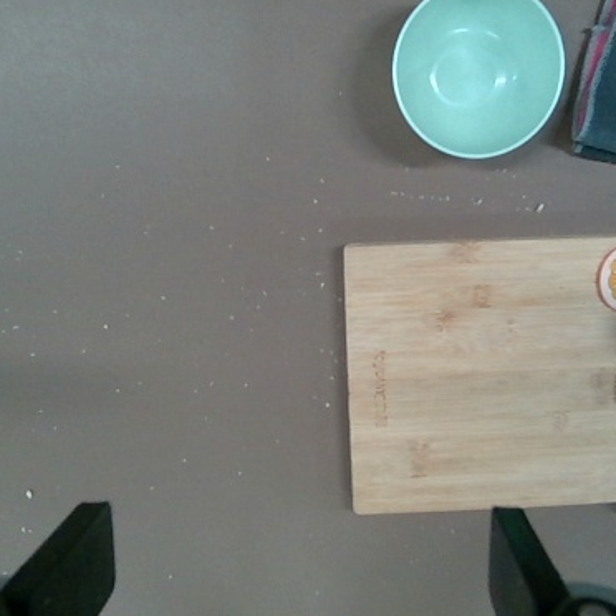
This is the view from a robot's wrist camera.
**Question:** Give the lateral move that would center the gripper on the cutting board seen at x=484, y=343. Use millimeters. Format: JSON Use signs: + is right.
**Answer:** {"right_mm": 124}

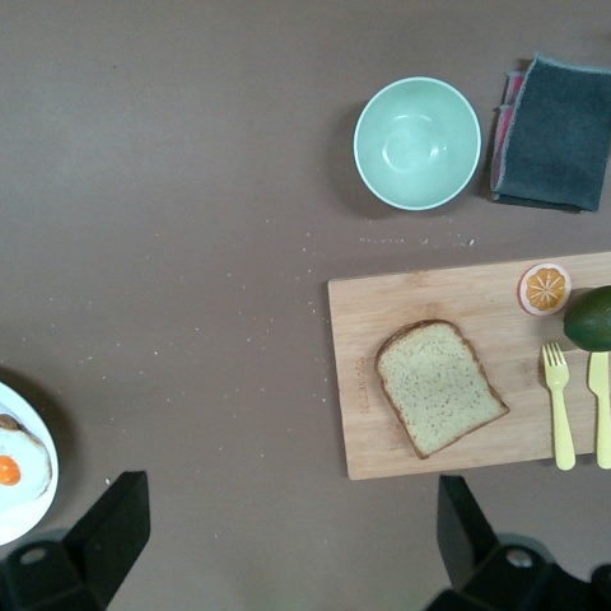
**Question:** Give the lateral move that would center the gripper on the wooden cutting board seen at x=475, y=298. Use millimeters. Format: JSON Positive means right.
**Answer:** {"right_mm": 172}

